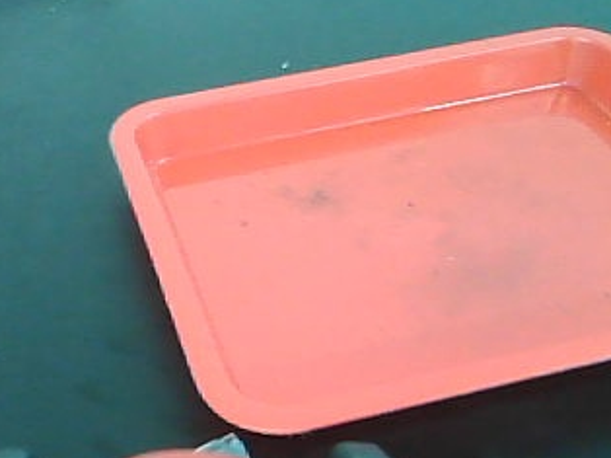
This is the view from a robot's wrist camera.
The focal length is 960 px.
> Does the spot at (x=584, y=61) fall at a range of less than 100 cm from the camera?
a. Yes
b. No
a. Yes
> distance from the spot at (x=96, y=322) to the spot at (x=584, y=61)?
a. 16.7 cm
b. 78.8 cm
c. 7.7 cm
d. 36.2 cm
d. 36.2 cm
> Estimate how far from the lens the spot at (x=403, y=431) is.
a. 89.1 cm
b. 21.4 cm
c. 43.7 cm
c. 43.7 cm
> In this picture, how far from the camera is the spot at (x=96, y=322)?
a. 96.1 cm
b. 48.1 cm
b. 48.1 cm
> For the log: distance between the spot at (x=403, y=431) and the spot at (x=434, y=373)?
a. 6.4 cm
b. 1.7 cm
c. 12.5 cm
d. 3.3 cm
d. 3.3 cm
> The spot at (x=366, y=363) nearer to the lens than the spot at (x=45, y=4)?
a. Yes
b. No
a. Yes
